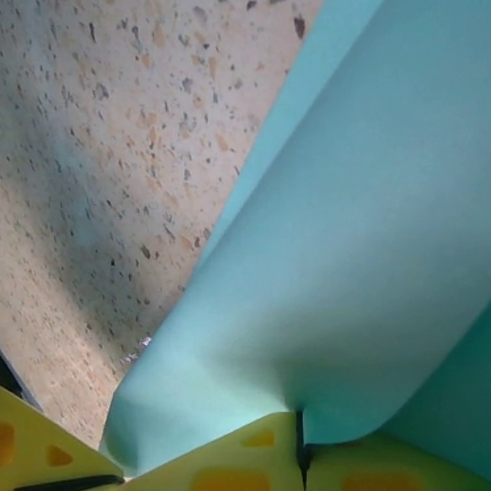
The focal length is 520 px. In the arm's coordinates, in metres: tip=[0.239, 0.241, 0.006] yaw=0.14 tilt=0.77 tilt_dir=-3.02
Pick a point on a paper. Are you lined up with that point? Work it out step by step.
Paper: pixel (469, 192)
Going straight down, the gripper lands at: (315, 434)
Gap right in the image: about 0.026 m
Gap up in the image: about 0.054 m
Image right, in the arm's axes = (cos(yaw), sin(yaw)) = (cos(0.14), sin(0.14)) = (0.990, 0.140)
Image up, in the arm's axes = (-sin(yaw), cos(yaw)) = (-0.140, 0.990)
Move = gap right * image right + gap up * image up = 0.026 * (0.990, 0.140) + 0.054 * (-0.140, 0.990) = (0.018, 0.057) m
Target = tip + move = (0.239, 0.241) + (0.018, 0.057) = (0.257, 0.298) m
Distance to move = sqrt(0.018^2 + 0.057^2) = 0.060 m
Lined up (within 0.02 m)? 0.060 >= 0.02, so no
